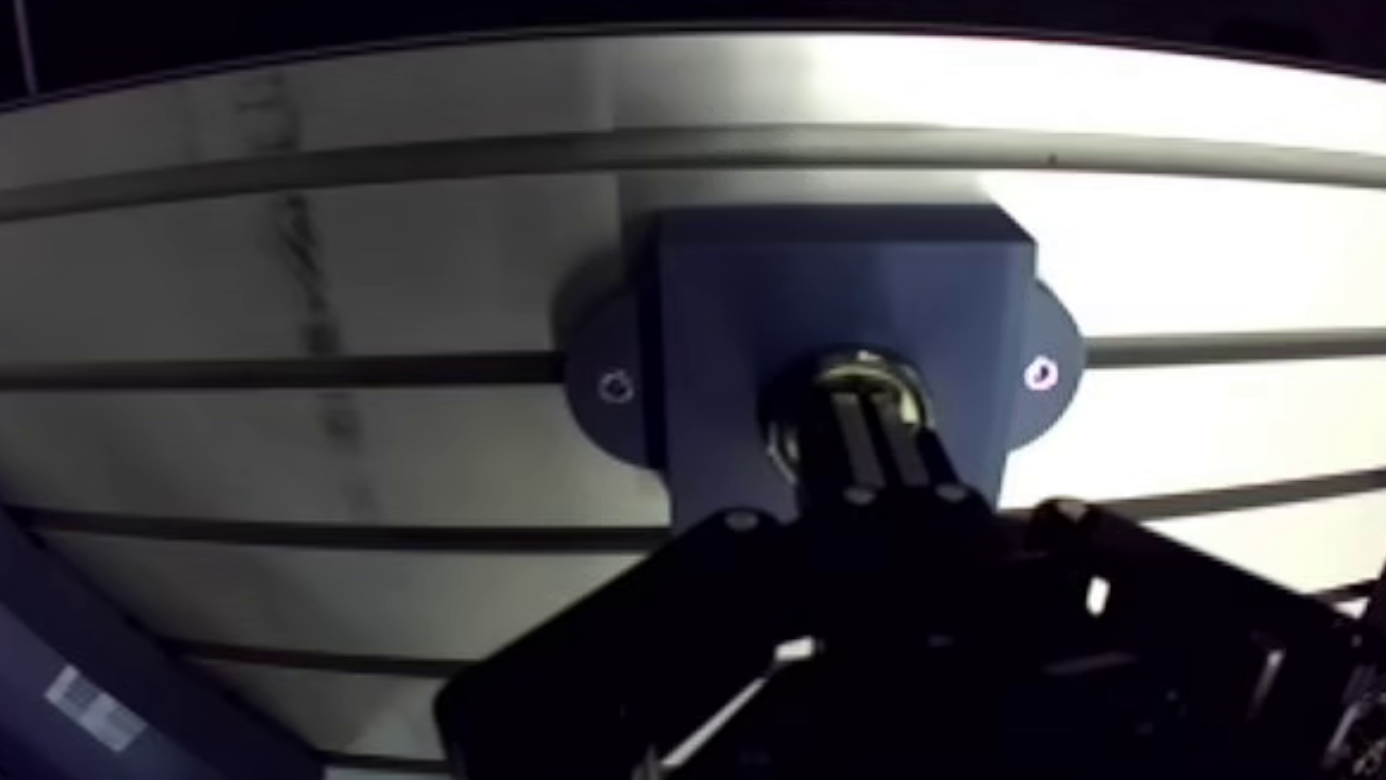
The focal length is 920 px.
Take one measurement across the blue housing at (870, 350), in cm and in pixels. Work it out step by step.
True size ≈ 11.6 cm
Edges: (563, 379), (1077, 332)
Size in the image = √((1077 − 563)² + (379 − 332)²) = 516 px
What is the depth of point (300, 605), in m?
0.240
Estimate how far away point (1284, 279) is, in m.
0.201
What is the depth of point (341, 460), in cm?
21.7
